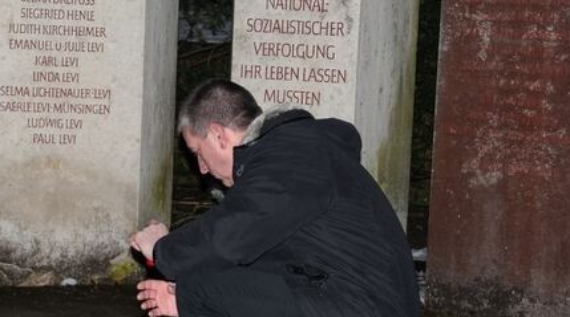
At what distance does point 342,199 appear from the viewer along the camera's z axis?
4.09 meters

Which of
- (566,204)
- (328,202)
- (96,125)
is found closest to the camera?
(328,202)

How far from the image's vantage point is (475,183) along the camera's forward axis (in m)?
6.53

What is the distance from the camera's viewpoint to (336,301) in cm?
402

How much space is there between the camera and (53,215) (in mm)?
7399

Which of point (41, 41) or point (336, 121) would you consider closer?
point (336, 121)

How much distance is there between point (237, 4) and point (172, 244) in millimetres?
3229

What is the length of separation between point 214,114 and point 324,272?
61 centimetres

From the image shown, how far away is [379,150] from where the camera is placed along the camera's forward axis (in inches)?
288

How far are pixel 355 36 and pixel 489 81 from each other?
0.86 metres

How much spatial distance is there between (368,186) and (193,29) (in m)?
5.38

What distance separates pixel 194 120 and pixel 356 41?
2.86 meters

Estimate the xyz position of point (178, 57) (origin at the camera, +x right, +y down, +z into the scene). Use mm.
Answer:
(-762, -724, 9506)

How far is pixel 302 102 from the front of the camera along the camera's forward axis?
23.2ft

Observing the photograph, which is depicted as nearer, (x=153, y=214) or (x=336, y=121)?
(x=336, y=121)

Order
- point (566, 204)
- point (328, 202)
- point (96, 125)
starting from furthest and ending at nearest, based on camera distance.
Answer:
1. point (96, 125)
2. point (566, 204)
3. point (328, 202)

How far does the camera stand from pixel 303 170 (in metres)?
4.01

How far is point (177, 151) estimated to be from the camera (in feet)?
31.6

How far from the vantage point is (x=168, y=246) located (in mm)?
4160

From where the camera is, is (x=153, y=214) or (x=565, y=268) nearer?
(x=565, y=268)

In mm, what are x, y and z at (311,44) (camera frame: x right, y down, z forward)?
(141, -607, 7039)

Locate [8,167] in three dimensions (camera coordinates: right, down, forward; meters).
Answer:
(-1.54, 0.05, 7.38)

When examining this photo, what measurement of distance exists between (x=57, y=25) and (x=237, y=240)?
143 inches
